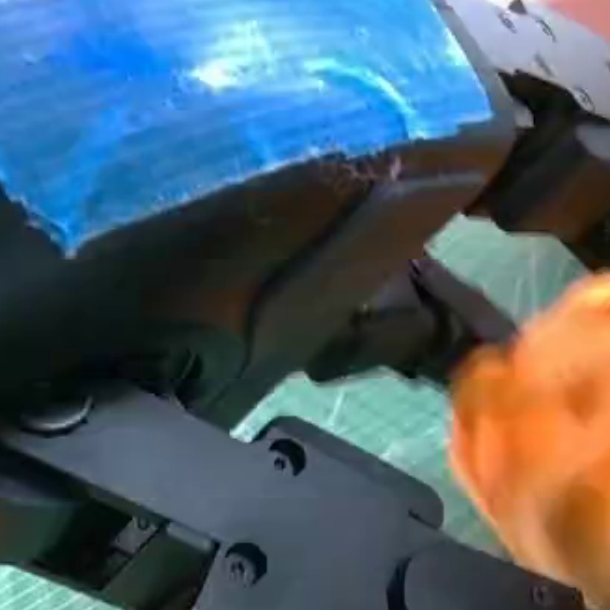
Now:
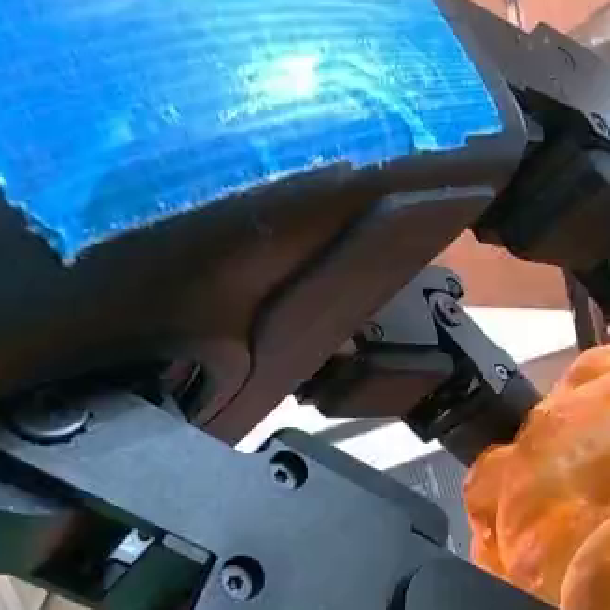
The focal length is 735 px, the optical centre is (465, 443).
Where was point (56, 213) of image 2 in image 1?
moved
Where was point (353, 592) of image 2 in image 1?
moved
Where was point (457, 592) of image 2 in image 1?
on the gripper
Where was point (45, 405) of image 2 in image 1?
on the gripper
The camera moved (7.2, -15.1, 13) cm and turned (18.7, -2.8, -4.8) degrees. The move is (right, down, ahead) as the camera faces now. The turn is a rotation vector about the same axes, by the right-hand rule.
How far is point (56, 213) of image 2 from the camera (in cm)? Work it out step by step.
Match in image 1: it moved, so can't triangulate
Depth by eye ~ 5.2 cm
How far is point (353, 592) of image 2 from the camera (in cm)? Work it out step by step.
Match in image 1: it moved, so can't triangulate
Depth by eye ~ 7.6 cm
